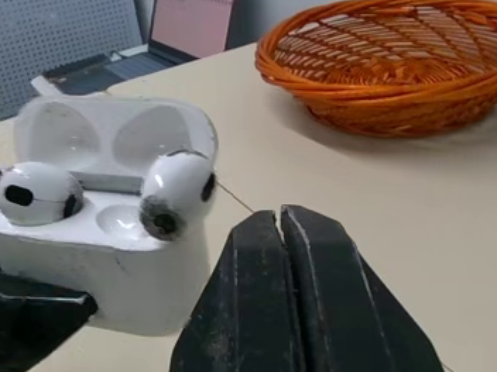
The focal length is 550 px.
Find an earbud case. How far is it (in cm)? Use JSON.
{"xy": [143, 279], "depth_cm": 13.0}
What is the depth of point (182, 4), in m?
1.140
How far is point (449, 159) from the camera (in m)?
0.490
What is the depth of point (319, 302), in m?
0.067
